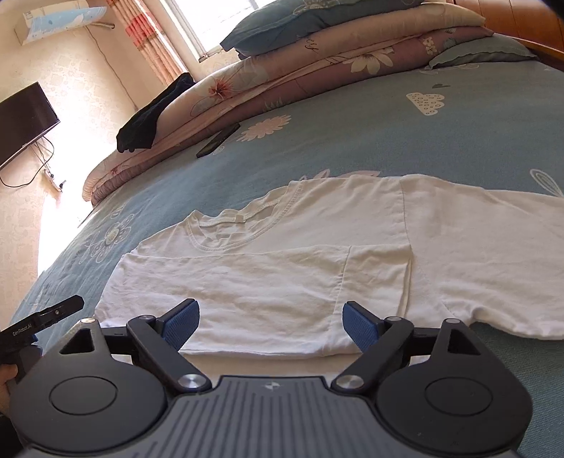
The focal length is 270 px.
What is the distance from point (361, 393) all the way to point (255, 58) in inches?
34.66

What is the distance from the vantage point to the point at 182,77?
97.5cm

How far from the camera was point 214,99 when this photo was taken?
2.621 ft

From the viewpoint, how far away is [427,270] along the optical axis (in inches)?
6.91

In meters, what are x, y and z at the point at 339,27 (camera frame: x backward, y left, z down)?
(-0.608, -0.174, -0.592)

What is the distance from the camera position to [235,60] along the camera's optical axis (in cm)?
207.6

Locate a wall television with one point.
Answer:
[19,125]

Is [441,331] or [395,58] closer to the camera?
[441,331]

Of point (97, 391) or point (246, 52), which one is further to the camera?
point (246, 52)

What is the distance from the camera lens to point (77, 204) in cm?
152.9

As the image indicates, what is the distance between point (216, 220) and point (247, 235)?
84 mm

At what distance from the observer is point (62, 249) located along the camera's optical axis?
885 mm

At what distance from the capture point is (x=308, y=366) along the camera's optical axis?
165 mm

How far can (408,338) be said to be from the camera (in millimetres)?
75

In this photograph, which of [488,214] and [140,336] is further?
[488,214]

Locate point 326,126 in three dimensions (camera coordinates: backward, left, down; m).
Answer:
(-0.484, -0.086, -0.197)

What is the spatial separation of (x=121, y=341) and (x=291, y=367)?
129 millimetres

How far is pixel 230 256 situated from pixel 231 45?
62.7 cm
